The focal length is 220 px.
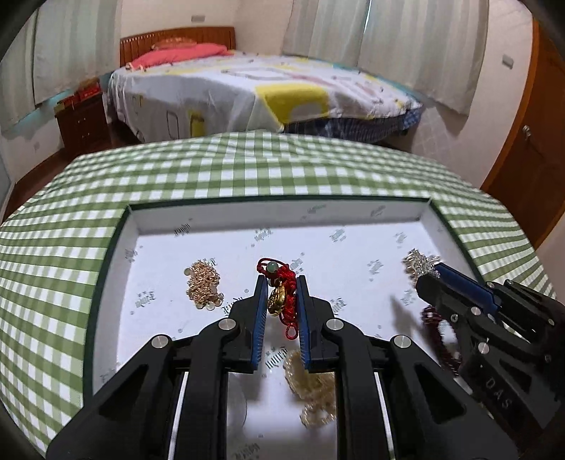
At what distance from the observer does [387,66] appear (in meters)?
1.099

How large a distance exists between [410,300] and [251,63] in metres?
1.074

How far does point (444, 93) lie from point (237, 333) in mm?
1698

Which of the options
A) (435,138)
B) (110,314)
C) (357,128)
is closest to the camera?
(110,314)

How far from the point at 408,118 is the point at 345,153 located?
1114mm

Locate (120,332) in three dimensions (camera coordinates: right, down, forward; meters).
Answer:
(-0.123, 0.078, 0.118)

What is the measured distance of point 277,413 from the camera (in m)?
0.102

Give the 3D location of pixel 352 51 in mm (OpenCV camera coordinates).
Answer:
(534, -1359, 1201)

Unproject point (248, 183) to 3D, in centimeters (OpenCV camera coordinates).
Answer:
(-4.0, -5.4, 25.1)

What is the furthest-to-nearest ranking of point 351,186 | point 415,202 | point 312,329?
point 351,186
point 415,202
point 312,329

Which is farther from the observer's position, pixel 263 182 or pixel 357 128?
pixel 357 128

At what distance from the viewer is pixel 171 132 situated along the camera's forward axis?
636mm

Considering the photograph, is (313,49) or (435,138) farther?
(313,49)

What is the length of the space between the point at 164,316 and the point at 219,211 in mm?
100

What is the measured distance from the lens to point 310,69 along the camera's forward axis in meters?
0.866

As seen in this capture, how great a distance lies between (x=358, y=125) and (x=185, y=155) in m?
0.631

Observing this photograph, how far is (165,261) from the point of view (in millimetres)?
167

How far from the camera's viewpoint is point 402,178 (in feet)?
0.985

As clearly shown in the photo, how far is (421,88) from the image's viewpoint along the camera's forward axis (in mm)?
1033

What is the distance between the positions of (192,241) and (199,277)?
0.041 meters

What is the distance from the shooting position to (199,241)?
0.611 ft

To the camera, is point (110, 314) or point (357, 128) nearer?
point (110, 314)

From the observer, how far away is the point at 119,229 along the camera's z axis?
146 millimetres
